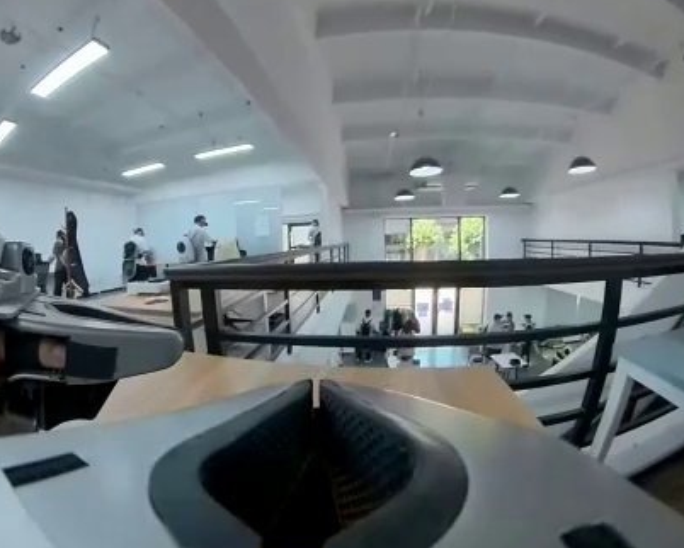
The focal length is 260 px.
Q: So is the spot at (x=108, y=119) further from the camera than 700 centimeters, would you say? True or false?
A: false
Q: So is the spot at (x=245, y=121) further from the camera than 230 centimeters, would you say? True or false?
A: true
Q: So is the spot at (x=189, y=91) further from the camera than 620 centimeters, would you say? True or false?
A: false
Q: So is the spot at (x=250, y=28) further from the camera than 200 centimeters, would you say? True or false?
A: false
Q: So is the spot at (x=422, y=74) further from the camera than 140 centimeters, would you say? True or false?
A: true
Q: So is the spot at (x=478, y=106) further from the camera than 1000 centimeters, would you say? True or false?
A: false
